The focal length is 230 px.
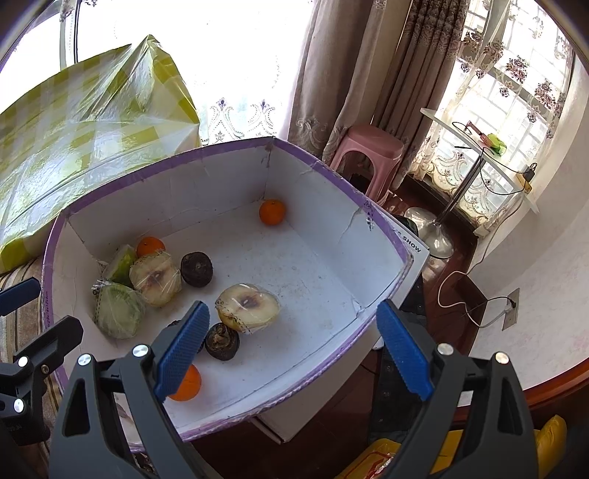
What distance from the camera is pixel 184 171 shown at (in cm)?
24.5

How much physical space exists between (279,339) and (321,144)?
1041mm

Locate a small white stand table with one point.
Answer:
(475,155)

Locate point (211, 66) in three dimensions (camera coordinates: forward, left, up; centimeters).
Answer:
(66.0, 32.7, 70.1)

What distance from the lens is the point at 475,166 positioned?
2.862 ft

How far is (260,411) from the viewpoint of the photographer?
100mm

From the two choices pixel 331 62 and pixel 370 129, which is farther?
pixel 370 129

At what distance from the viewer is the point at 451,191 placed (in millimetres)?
1360

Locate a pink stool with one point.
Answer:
(368, 155)

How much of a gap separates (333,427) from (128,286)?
2.770 ft

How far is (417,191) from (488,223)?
61.2 cm

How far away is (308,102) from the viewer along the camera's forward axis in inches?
35.05

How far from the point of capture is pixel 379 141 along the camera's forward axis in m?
0.96

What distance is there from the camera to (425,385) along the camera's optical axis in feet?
0.18

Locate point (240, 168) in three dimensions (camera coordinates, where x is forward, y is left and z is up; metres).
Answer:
(0.295, 0.073, 0.101)

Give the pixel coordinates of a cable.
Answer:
(510,306)

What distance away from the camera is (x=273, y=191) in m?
0.34

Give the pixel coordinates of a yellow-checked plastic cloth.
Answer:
[92,121]

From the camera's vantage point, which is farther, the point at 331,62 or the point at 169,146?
the point at 331,62

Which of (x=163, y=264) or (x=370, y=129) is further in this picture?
(x=370, y=129)

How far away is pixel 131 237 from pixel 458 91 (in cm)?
168.6
